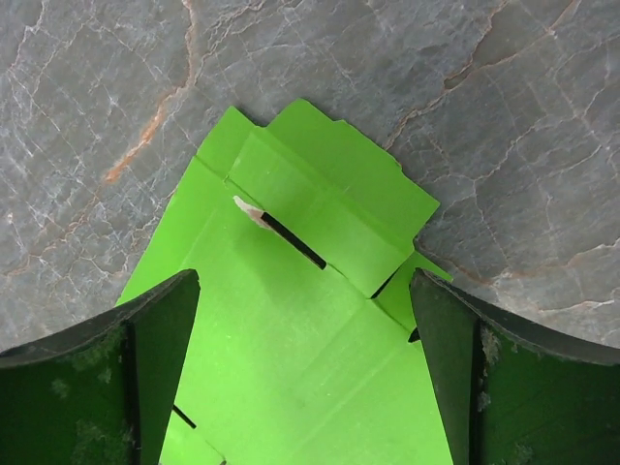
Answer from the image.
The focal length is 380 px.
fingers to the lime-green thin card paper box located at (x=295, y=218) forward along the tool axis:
25mm
